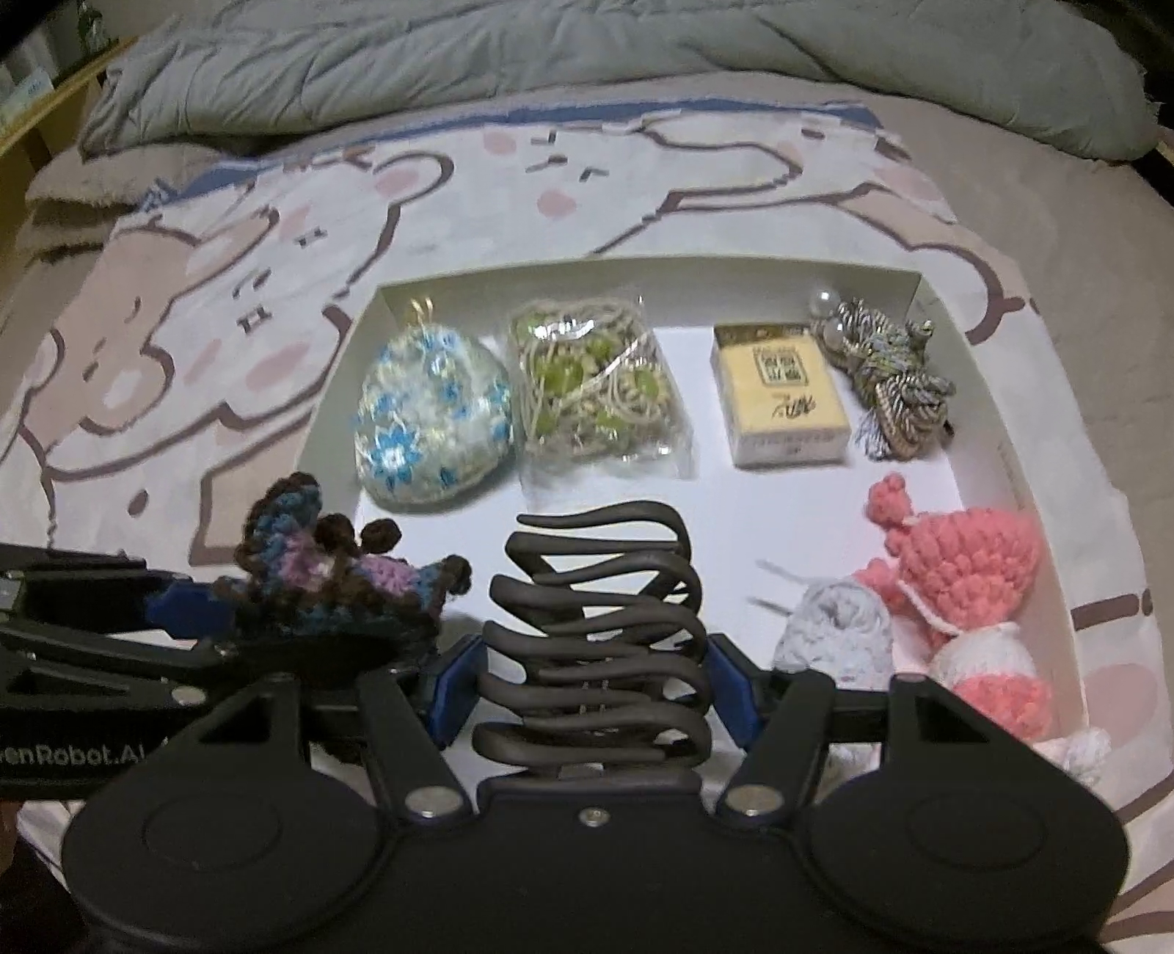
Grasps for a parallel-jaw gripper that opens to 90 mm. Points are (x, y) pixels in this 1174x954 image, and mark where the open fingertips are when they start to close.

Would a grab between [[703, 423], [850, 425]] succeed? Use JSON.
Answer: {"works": true}

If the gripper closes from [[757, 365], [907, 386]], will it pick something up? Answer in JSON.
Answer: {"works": false, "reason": "finger_hits_object"}

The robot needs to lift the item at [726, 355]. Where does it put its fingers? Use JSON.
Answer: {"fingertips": [[688, 392], [854, 414]]}

